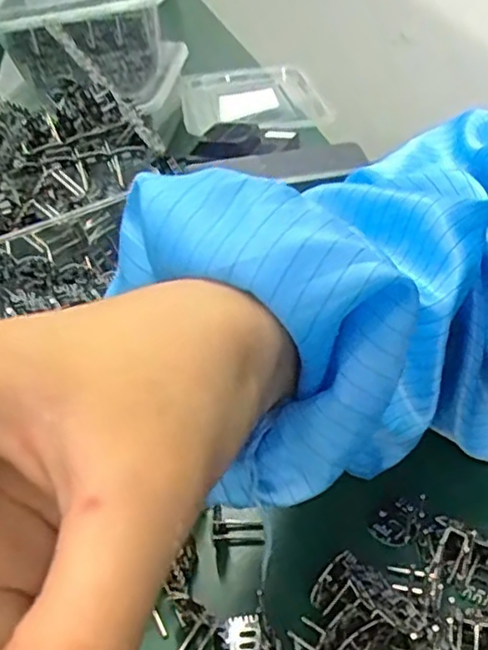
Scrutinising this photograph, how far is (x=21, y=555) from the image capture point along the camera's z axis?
0.133m

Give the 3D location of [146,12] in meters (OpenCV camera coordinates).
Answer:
(-0.078, -0.252, 0.571)

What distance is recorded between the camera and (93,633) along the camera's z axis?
92mm

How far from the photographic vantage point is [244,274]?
0.147 meters

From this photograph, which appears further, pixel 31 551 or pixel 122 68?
pixel 122 68

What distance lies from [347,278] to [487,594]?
159mm

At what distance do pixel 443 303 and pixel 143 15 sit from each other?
18.15 inches

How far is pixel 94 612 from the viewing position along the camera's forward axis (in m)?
0.093

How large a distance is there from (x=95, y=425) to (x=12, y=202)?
34.3 centimetres

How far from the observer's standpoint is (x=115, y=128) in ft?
1.534

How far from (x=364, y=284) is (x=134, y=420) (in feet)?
0.208

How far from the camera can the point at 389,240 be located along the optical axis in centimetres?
24.0

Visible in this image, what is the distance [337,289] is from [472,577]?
0.513 feet

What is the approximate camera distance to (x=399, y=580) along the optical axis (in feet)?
0.809

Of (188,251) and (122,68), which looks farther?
(122,68)

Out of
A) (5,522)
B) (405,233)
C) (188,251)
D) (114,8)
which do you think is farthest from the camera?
(114,8)

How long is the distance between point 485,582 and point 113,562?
0.191 metres

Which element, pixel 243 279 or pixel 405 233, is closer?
pixel 243 279

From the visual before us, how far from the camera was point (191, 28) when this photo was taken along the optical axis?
3.588 ft

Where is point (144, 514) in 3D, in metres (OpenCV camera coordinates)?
(-0.016, 0.030, 0.102)

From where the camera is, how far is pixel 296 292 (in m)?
0.147

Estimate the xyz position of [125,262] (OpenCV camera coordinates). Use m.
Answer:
(-0.032, -0.017, 0.185)

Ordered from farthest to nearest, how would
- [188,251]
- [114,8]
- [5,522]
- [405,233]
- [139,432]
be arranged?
[114,8], [405,233], [188,251], [5,522], [139,432]
